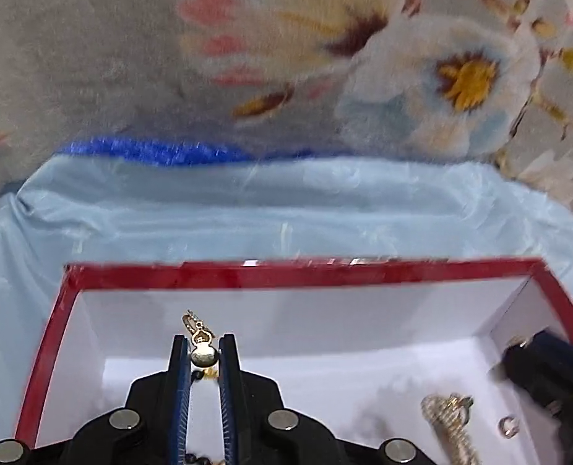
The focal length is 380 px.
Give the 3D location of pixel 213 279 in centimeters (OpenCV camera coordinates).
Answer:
(-3.8, 2.5, 19.8)

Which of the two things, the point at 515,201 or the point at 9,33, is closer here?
the point at 9,33

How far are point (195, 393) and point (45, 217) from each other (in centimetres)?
20.5

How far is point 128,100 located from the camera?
0.294 m

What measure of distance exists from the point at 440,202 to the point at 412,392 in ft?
0.622

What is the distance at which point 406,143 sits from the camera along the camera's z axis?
0.366 m

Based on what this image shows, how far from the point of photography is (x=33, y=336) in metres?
0.217

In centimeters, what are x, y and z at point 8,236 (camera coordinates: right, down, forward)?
(-22.8, 0.1, 25.6)

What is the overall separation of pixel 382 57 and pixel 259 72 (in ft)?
0.350

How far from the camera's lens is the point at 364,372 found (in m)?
0.257

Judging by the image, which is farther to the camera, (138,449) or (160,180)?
(160,180)

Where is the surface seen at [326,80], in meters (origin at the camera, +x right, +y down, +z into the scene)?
(0.038, -0.129, 0.309)

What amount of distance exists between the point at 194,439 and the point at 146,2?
11.79 inches

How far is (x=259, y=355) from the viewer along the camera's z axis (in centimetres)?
24.8

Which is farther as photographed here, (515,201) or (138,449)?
(515,201)

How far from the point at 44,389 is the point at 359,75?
0.319 meters

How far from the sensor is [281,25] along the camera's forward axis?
0.864ft

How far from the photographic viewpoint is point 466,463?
0.657 ft

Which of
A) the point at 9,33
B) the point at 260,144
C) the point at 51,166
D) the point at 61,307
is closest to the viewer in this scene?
the point at 61,307

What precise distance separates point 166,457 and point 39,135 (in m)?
0.329

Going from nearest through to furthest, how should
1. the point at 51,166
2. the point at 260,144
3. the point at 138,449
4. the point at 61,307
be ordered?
the point at 138,449 < the point at 61,307 < the point at 51,166 < the point at 260,144

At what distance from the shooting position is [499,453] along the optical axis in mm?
213

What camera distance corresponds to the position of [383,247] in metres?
0.321
